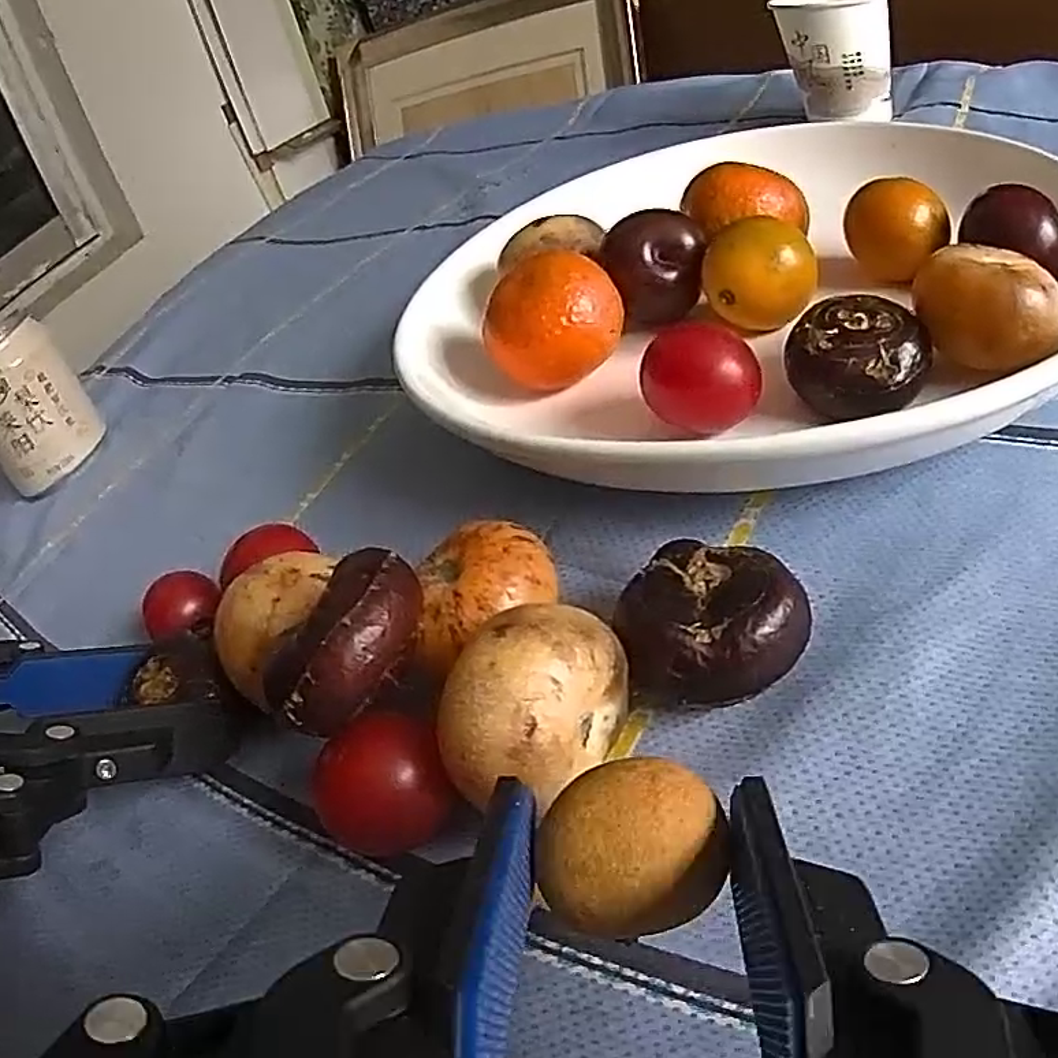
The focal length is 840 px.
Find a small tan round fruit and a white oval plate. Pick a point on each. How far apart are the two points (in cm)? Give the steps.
Small tan round fruit: at (632, 845), depth: about 11.1 cm
White oval plate: at (958, 160), depth: about 30.1 cm
Gap across the image: about 25.4 cm
Depth gap = 30.1 - 11.1 = 19.0 cm
Distance = sqrt(gap across the image^2 + depth gap^2) = sqrt(25.4^2 + 19.0^2) = 31.7 cm
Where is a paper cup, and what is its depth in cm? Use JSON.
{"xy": [837, 44], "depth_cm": 39.5}
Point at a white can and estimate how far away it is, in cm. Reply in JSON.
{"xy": [25, 401], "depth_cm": 34.1}
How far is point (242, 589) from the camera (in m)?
0.19
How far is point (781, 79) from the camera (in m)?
0.53
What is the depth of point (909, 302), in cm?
26.9
